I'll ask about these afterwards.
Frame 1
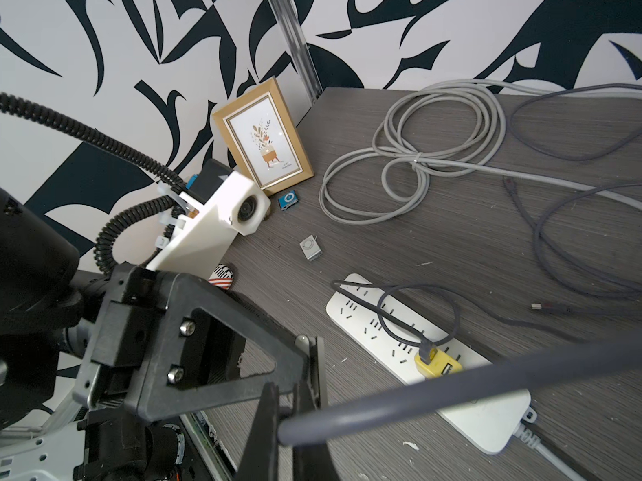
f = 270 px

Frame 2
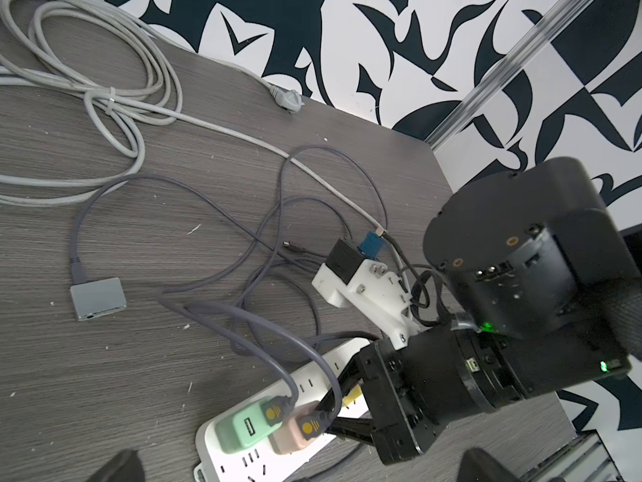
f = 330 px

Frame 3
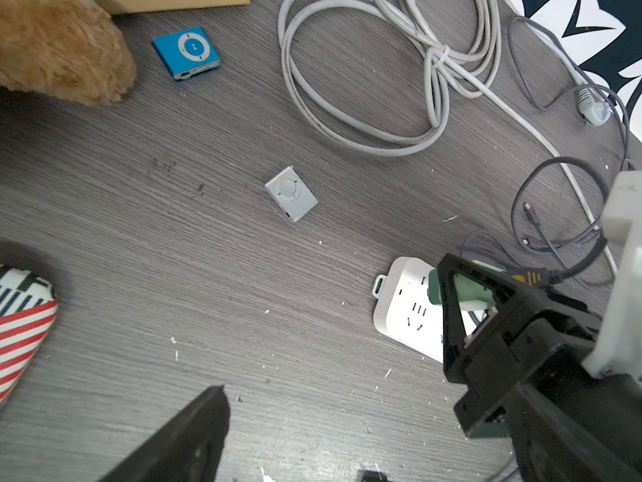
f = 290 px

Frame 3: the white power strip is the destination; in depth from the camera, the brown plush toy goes farther
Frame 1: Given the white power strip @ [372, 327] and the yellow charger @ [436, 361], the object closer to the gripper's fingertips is the yellow charger.
